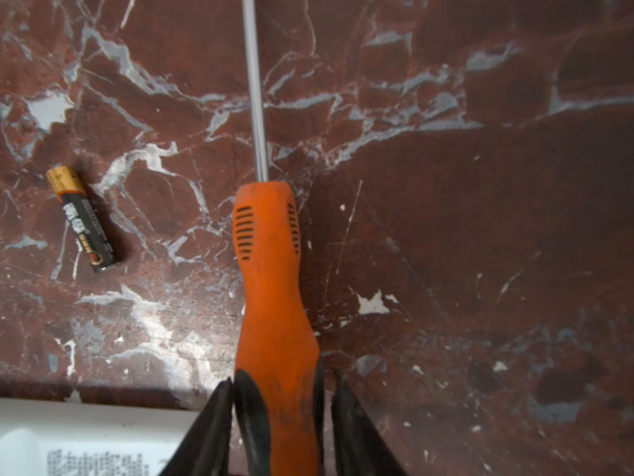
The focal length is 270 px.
1. If the image were cropped to keep only x >= width / 2, would the batteries be cut out?
(A) no
(B) yes
(B)
2. For a grab at the centre of this view, which way would the grab be too far relative to the batteries, left or right?
(A) left
(B) right
(B)
